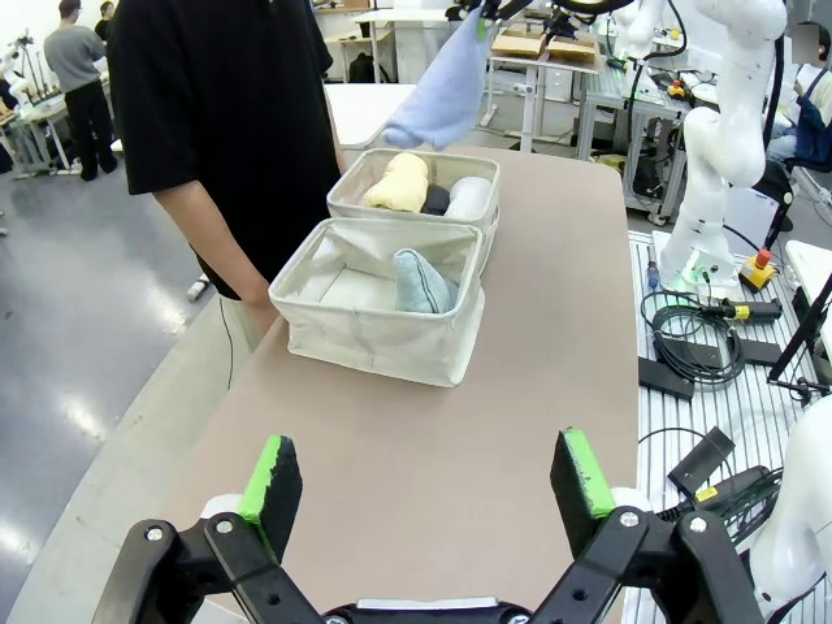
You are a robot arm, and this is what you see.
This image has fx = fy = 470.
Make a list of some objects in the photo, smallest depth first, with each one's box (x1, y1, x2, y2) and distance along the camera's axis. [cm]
1. light blue rolled cloth: [384, 6, 490, 150], 56.7 cm
2. light blue rolled cloth: [394, 250, 458, 313], 58.3 cm
3. yellow rolled cloth: [361, 153, 429, 213], 80.7 cm
4. white fabric storage basket: [269, 218, 485, 386], 81.0 cm
5. black rolled cloth: [421, 183, 450, 216], 86.6 cm
6. white fabric storage basket: [328, 148, 500, 273], 92.1 cm
7. cardboard box: [546, 32, 599, 65], 200.0 cm
8. cardboard box: [491, 30, 545, 58], 206.2 cm

